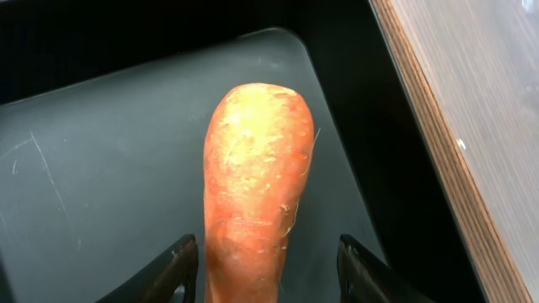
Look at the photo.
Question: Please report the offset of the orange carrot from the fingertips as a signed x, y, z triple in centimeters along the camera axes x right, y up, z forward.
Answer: (-0.3, 2.3, -0.9)

